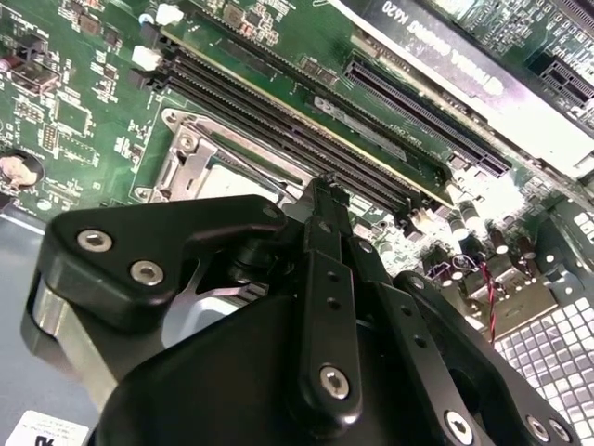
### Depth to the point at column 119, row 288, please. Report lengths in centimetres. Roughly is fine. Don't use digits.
seven centimetres

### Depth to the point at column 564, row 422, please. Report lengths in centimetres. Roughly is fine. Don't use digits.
eight centimetres

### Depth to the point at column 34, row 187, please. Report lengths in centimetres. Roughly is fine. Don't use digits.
twenty-two centimetres

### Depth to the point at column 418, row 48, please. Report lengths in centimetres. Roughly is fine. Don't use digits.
nine centimetres

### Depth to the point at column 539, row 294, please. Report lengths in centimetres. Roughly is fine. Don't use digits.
nineteen centimetres

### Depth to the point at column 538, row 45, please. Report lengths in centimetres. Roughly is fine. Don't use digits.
fourteen centimetres

